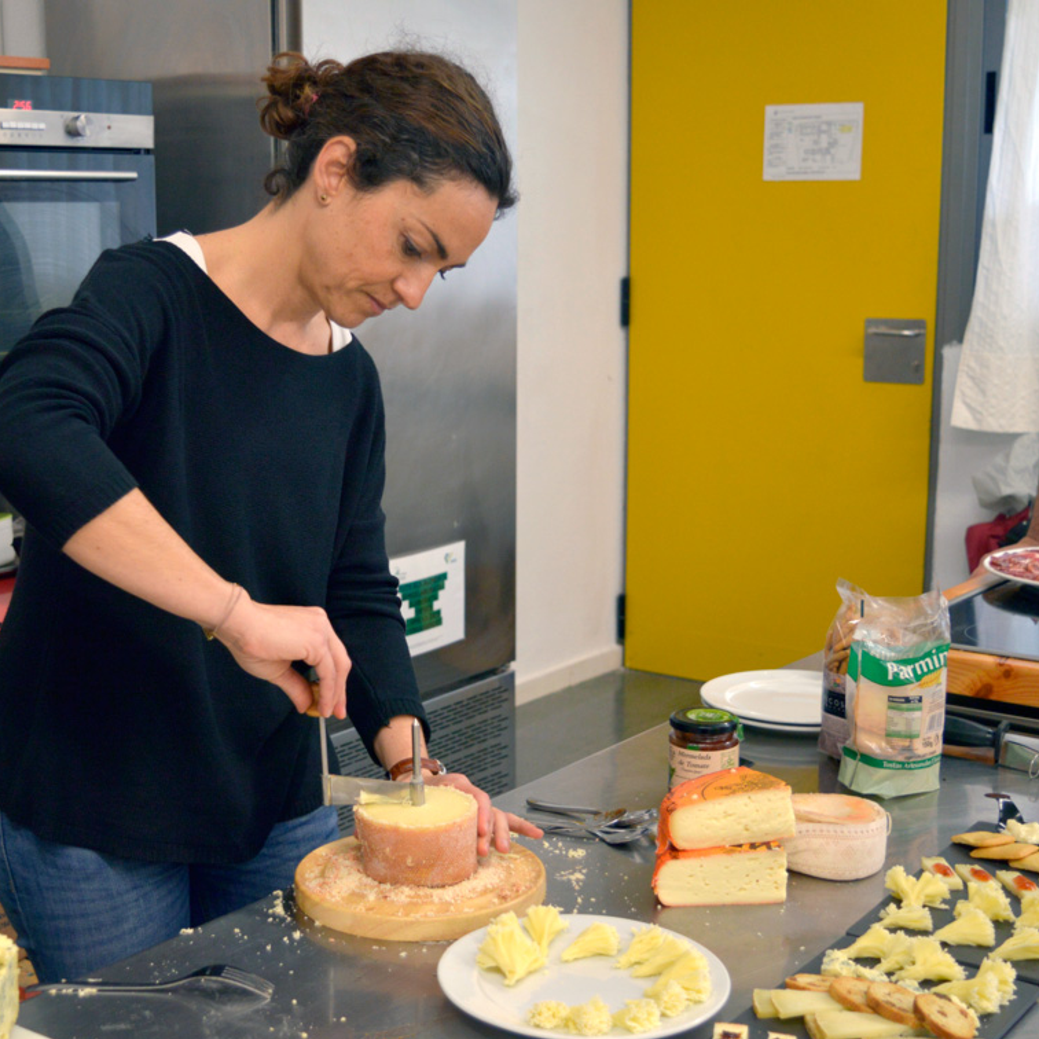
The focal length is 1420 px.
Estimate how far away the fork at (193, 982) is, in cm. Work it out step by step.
Opposite edges: (24, 987), (274, 989)
Real size: about 20.9 cm
Apparent size = sqrt((274 - 24)^2 + (989 - 987)^2) = 250 px
Depth = focal length * real size / apparent size = 1420 * 20.9 / 250 = 118.7 cm
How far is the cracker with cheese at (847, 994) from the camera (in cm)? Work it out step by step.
Opposite edges: (830, 983), (874, 983)
Real size: about 3.5 cm
Apparent size = 874 - 830 = 44 px
Depth = focal length * real size / apparent size = 1420 * 3.5 / 44 = 113.0 cm
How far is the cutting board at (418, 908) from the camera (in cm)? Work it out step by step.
Opposite edges: (293, 883), (545, 895)
Real size: about 23.7 cm
Apparent size = sqrt((545 - 293)^2 + (895 - 883)^2) = 252 px
Depth = focal length * real size / apparent size = 1420 * 23.7 / 252 = 133.5 cm
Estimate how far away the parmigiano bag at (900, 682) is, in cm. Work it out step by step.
Opposite edges: (903, 597), (887, 796)
Real size: about 22.4 cm
Apparent size = sqrt((903 - 887)^2 + (796 - 597)^2) = 200 px
Depth = focal length * real size / apparent size = 1420 * 22.4 / 200 = 159.0 cm
